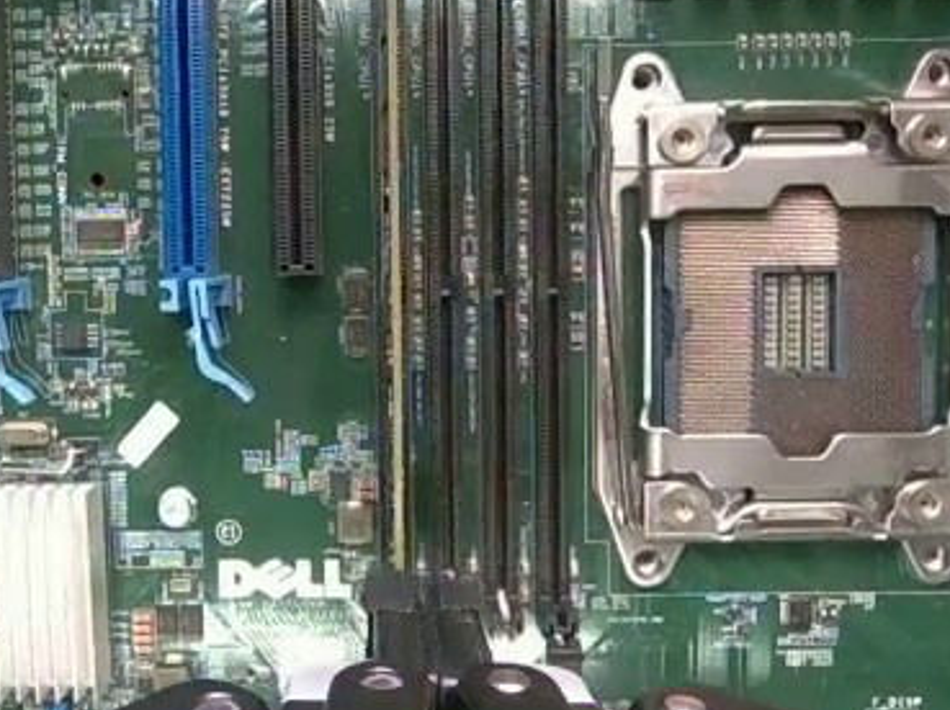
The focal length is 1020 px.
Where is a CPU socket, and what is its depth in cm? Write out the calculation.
Pixel: (799, 250)
Edge pixels: (792, 104), (800, 538)
Apparent size = √((800 − 792)² + (538 − 104)²) = 434 px
Real size ≈ 8.3 cm
Distance = focal length × real size ÷ apparent size = 1020 × 8.3 ÷ 434 = 19.5 cm
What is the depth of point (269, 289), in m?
0.20
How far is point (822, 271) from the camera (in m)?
0.19
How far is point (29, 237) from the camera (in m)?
0.20
